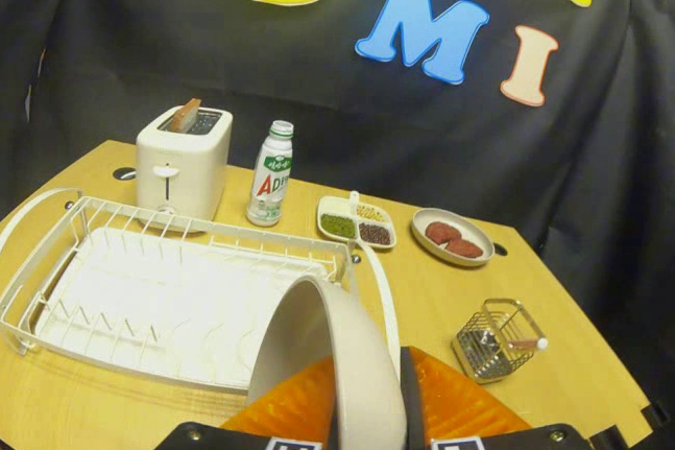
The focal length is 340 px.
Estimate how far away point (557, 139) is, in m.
1.046
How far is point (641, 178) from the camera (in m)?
0.884
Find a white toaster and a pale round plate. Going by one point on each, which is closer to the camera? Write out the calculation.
White toaster: pixel (182, 156), depth ≈ 38.8 cm
Pale round plate: pixel (428, 213), depth ≈ 80.6 cm
Comparison: 38.8 < 80.6
Answer: white toaster
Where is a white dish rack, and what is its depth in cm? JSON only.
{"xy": [145, 289], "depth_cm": 33.0}
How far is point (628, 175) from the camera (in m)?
0.925
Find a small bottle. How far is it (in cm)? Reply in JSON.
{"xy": [274, 154], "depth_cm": 48.9}
